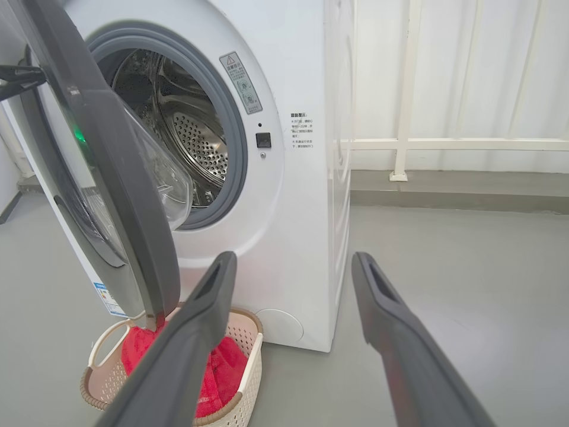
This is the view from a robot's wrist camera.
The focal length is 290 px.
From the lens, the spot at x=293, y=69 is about 0.380 metres away.
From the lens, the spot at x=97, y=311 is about 0.838 metres away.
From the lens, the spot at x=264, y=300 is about 0.578 metres away.
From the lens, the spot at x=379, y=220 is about 1.179 metres away.
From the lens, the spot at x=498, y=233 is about 1.009 metres away.
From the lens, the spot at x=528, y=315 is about 0.675 metres away.
